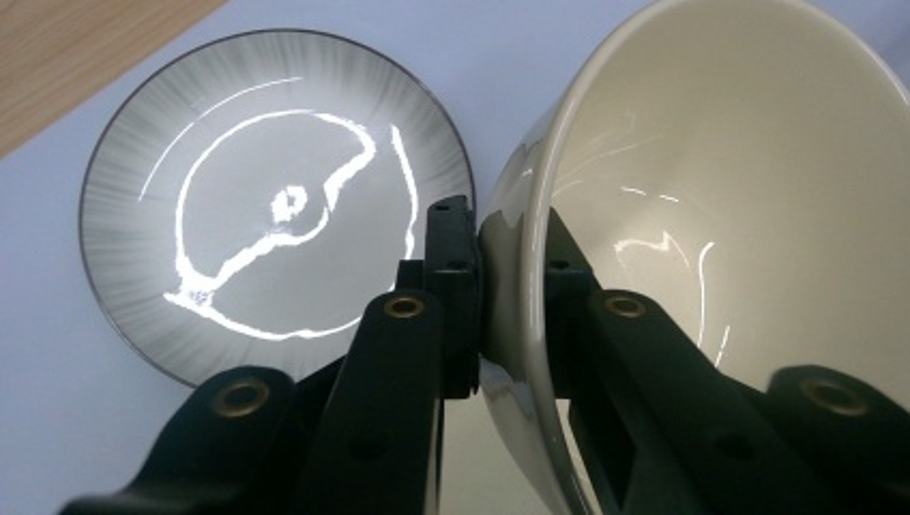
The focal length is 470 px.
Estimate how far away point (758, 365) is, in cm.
16.3
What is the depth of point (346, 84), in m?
0.245
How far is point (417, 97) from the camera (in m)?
0.237
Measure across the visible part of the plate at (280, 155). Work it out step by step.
Physical size ~ 17.8 cm
Edge pixels: (136, 348), (377, 54)
Apparent size = sqrt((377 - 136)**2 + (348 - 54)**2) = 380 px
